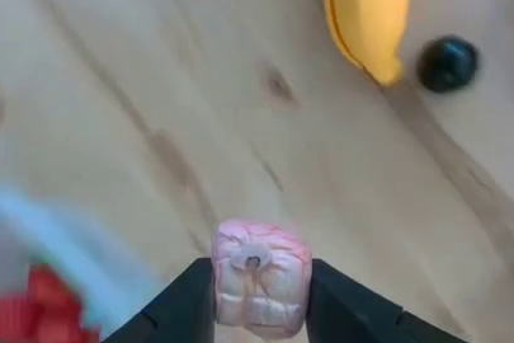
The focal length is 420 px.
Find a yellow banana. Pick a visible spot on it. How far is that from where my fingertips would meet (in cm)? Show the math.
Where the fingertips would meet: pixel (269, 276), depth ≈ 10.9 cm
Yellow banana: pixel (364, 1), depth ≈ 16.1 cm
Ahead = object depth - fingertip depth = 16.1 - 10.9 = 5.2 cm
Right of the fingertips ≈ 4.2 cm
Down from the fingertips ≈ -9.8 cm
Straight-line distance = √(ahead² + right² + down²) = √(5.2² + 4.2² + (-9.8)²) = 11.9 cm
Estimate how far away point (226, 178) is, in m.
0.212
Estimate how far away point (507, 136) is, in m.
0.178
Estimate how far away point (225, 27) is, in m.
0.201
